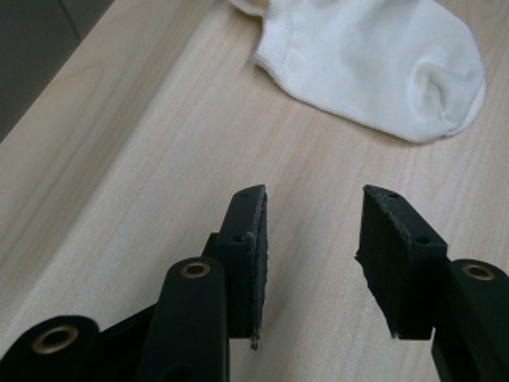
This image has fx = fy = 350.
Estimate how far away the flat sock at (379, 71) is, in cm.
18.3
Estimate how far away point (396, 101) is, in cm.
17.6
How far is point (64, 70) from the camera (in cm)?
15.6
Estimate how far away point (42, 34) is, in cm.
13.6
